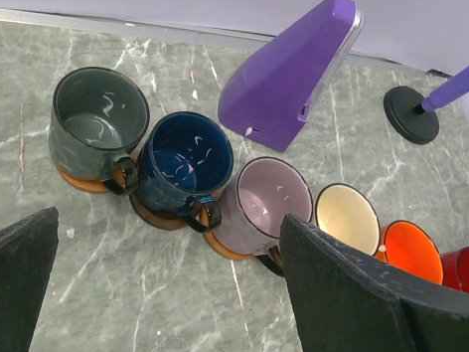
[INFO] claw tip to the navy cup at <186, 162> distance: 0.30 m
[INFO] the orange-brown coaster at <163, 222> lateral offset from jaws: left by 0.02 m
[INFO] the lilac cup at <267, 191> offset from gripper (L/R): right by 0.10 m
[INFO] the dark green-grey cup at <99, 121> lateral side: left
